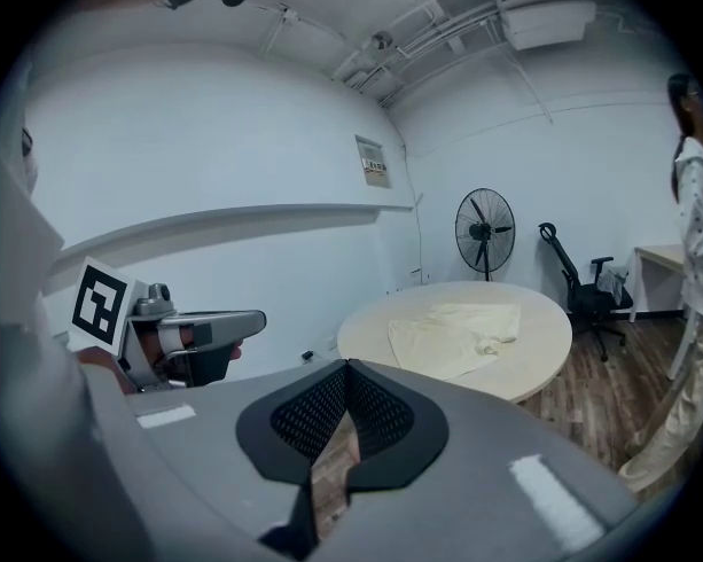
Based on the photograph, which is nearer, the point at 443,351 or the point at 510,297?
the point at 443,351

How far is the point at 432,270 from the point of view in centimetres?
212.5

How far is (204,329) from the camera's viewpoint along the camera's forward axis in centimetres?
12.4

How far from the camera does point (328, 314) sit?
52.51 inches

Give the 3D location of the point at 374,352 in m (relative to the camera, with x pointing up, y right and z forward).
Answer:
(-0.239, 0.076, 0.551)

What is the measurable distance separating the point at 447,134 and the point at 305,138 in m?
1.62

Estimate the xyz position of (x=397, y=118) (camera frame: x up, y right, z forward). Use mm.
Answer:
(2182, 619, 1758)

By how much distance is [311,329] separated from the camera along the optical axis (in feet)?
4.04

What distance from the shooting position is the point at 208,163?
663mm

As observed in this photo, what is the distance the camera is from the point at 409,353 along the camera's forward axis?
49.0cm

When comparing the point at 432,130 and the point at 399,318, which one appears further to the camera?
the point at 432,130

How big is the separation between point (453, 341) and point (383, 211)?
59.40 inches

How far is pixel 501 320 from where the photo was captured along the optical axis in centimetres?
49.7

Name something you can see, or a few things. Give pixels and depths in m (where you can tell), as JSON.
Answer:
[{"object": "table", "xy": [546, 322]}, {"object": "fan", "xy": [485, 232], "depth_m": 1.303}, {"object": "pants", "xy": [453, 332], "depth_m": 0.526}]

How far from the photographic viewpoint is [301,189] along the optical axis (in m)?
1.04

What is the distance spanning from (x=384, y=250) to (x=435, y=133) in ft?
5.20

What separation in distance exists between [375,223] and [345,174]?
592 millimetres
